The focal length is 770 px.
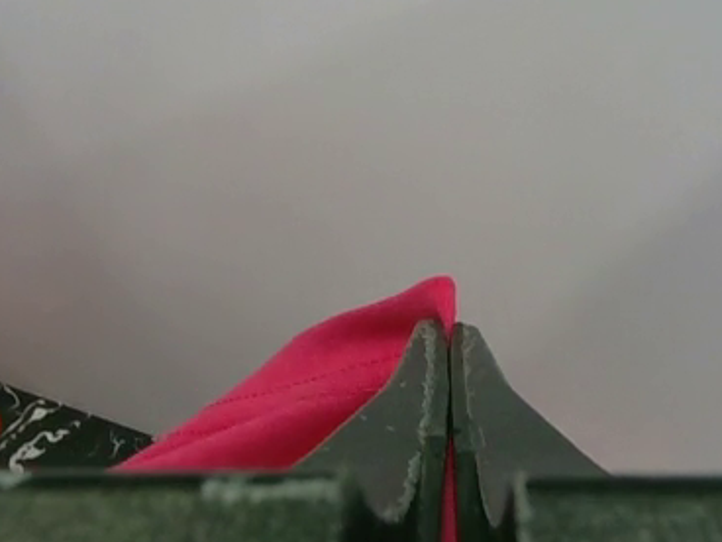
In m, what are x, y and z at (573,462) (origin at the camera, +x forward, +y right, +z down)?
(0.081, 0.023, 0.021)

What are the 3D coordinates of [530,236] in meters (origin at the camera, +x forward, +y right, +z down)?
(0.685, 0.154, -0.031)

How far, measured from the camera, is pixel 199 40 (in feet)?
2.267

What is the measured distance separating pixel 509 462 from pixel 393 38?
59.7cm

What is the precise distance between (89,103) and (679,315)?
587mm

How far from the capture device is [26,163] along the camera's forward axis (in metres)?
0.810

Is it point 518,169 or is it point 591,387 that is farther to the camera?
point 591,387

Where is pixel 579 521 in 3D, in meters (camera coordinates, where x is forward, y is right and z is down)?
(0.032, 0.009, 0.011)

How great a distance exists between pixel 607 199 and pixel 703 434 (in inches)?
10.61

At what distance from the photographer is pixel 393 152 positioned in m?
0.686

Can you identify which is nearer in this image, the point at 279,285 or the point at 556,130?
the point at 556,130

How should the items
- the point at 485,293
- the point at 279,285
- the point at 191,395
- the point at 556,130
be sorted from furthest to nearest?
the point at 191,395 > the point at 279,285 > the point at 485,293 > the point at 556,130

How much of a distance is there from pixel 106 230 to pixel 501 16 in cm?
45.9

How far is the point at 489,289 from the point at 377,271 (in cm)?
11.0

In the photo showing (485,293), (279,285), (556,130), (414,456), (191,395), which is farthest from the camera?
(191,395)

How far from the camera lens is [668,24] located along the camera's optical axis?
0.567 meters

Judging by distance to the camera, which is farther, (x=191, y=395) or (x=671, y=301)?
(x=191, y=395)

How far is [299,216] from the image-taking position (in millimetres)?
747

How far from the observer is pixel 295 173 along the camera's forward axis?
2.381 feet

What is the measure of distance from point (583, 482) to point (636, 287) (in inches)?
27.03

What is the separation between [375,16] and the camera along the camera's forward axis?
634 mm

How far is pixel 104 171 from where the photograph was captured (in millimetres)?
787

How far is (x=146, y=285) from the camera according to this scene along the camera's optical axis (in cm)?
84.1
